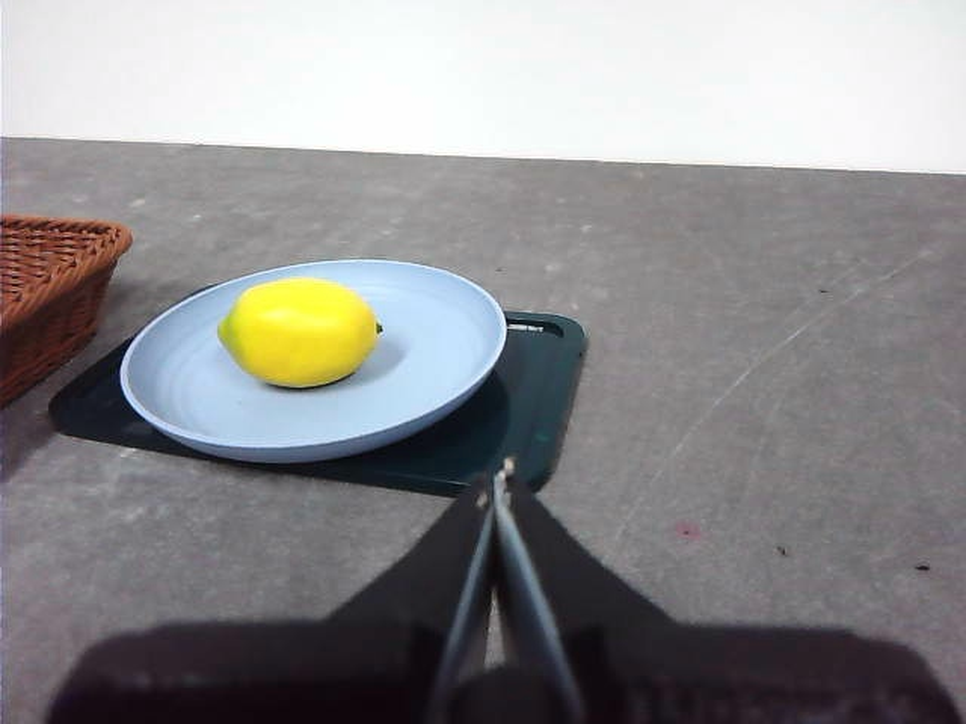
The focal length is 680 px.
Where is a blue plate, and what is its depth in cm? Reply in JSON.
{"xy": [439, 340], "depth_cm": 39.5}
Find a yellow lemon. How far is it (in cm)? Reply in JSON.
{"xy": [299, 331], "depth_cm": 33.4}
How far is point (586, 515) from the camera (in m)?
0.294
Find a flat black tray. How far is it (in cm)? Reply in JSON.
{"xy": [529, 409], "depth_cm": 35.1}
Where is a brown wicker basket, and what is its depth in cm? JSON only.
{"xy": [46, 278], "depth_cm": 35.9}
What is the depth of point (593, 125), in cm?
71.6
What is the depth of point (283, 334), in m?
0.333
